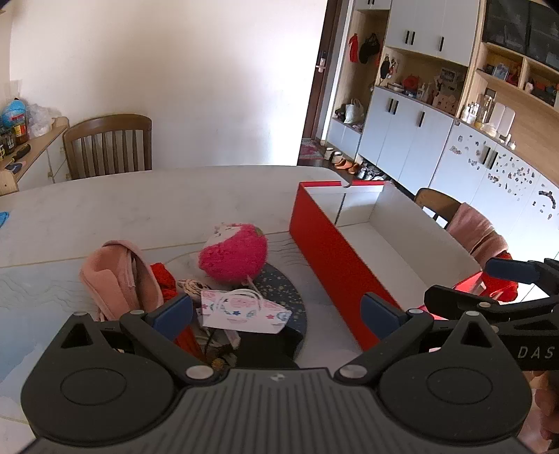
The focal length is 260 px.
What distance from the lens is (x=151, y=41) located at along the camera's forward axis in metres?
0.81

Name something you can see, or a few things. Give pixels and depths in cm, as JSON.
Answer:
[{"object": "table", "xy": [105, 206], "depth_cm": 46.1}]

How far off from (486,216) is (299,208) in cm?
174.1

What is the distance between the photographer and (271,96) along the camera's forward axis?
3.992 feet

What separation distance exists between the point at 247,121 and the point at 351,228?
97.4cm

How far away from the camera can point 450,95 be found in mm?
1612

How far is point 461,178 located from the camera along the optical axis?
156.5 cm

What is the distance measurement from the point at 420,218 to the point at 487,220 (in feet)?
1.37

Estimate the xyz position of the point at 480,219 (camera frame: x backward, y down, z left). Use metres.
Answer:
(-0.624, -0.041, -0.623)

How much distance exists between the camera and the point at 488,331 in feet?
0.21

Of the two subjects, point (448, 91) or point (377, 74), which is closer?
point (448, 91)

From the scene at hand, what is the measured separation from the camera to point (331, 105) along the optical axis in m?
2.79

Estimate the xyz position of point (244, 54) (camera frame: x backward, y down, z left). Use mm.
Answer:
(-1020, -840, 152)

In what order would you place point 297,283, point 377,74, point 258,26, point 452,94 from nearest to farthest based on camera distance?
point 297,283 → point 258,26 → point 452,94 → point 377,74

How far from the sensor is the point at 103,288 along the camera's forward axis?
251 mm

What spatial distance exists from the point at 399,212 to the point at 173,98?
3.527 feet

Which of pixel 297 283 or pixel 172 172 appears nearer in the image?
pixel 297 283

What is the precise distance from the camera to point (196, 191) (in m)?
0.55
